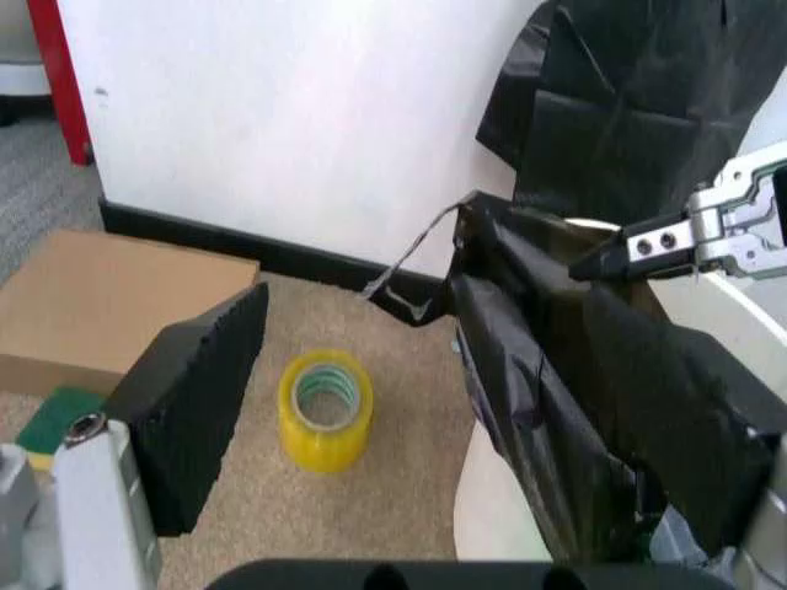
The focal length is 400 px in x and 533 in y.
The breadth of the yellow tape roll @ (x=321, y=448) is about 11.4 cm.
